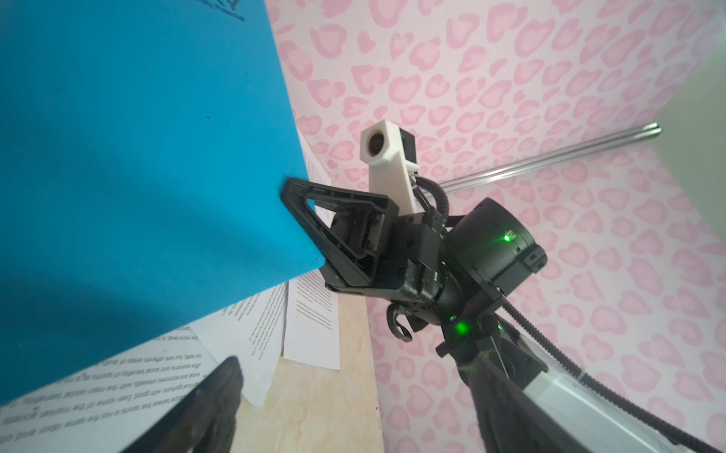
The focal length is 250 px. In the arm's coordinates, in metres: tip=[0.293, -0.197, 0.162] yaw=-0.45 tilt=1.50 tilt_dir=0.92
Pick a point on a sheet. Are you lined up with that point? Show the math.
Sheet: pixel (89, 412)
Going straight down, the gripper lands at: (56, 420)
Gap right in the picture ≈ 0.012 m
Gap up in the picture ≈ 0.006 m
Picture right, in the arm's axes = (cos(yaw), sin(yaw)) = (cos(-0.45), sin(-0.45)) = (0.900, -0.435)
Picture up, in the arm's axes = (-sin(yaw), cos(yaw)) = (0.435, 0.900)
Move = gap right × picture right + gap up × picture up = 0.012 × (0.900, -0.435) + 0.006 × (0.435, 0.900) = (0.013, 0.000) m
Target = tip + move = (0.293, -0.197) + (0.013, 0.000) = (0.306, -0.197) m
Distance to move = √(0.013² + 0.000²) = 0.013 m
Lined up (within 0.02 m)? 0.013 < 0.02, so yes
